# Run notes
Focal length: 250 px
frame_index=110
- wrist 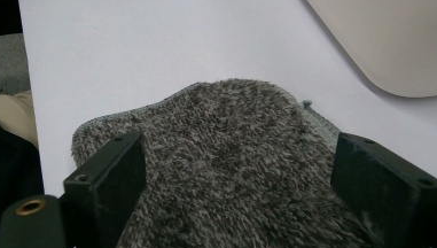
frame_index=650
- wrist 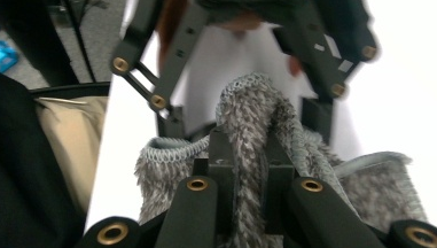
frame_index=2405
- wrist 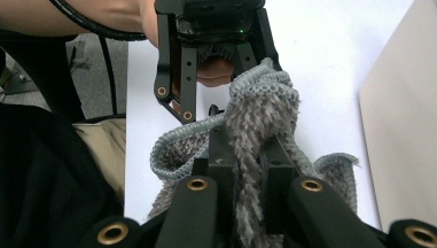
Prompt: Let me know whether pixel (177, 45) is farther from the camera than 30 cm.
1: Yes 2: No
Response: 2

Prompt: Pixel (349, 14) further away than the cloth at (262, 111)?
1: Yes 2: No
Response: 1

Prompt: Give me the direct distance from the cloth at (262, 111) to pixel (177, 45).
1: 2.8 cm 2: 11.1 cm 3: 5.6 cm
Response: 2

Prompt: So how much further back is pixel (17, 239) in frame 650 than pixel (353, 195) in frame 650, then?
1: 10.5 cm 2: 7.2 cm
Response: 1

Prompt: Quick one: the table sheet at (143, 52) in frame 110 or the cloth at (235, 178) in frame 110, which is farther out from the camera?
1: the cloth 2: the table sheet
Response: 2

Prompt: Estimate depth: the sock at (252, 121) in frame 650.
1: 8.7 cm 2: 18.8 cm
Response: 1

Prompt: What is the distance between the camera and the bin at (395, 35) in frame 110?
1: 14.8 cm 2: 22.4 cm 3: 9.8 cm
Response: 2

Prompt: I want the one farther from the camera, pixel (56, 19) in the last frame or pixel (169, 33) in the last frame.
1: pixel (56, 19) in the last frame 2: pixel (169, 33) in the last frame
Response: 1

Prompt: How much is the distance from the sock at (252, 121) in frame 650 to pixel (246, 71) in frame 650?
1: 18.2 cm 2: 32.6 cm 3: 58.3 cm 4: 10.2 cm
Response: 4

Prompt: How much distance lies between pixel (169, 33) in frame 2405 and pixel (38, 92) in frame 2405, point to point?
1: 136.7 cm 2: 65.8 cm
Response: 1

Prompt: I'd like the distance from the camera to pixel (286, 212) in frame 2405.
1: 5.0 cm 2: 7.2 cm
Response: 2

